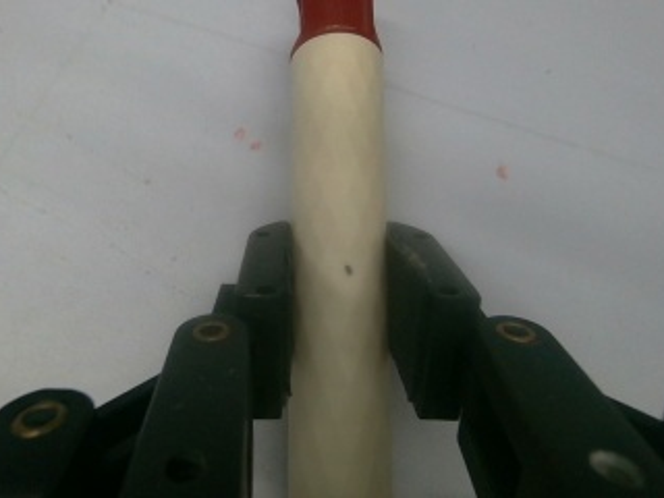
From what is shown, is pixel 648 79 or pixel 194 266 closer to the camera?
pixel 194 266

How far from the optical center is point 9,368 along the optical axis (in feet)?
0.349

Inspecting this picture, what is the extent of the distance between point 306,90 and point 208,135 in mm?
46

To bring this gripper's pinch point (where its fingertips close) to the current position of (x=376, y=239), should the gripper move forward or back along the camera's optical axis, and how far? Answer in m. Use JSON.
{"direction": "back", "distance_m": 0.020}

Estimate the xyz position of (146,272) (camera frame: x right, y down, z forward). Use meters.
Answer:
(-0.050, 0.006, 0.118)

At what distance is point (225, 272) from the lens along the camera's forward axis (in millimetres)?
120

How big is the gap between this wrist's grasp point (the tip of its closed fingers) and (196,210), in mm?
45

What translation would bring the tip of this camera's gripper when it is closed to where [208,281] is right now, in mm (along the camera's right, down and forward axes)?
(-34, 2, 6)

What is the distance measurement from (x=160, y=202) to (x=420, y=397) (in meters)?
0.088

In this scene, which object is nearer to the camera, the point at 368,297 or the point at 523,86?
the point at 368,297

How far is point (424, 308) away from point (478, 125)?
87 mm

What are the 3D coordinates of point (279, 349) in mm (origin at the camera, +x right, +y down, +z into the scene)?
(-9, 17, 75)

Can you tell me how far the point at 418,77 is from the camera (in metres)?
0.147

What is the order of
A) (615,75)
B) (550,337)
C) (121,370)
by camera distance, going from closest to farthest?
(550,337) → (121,370) → (615,75)

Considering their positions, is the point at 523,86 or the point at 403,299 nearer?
the point at 403,299

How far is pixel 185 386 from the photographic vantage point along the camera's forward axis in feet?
0.195

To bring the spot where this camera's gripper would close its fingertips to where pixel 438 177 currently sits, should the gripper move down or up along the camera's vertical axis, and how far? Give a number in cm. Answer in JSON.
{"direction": "up", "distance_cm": 2.8}

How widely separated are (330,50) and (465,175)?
5.8 cm

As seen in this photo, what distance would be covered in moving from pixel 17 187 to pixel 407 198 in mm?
112

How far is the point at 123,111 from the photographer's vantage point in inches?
5.27

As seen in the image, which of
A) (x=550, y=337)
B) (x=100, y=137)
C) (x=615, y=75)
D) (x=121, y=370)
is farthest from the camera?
(x=615, y=75)

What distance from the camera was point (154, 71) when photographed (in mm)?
140

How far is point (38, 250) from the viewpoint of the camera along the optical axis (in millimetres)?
117

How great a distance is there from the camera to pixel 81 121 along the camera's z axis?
13.2 cm

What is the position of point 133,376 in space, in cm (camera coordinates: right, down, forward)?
(-4.9, 3.2, 10.9)

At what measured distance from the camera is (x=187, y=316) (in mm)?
115

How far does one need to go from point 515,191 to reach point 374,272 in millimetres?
67
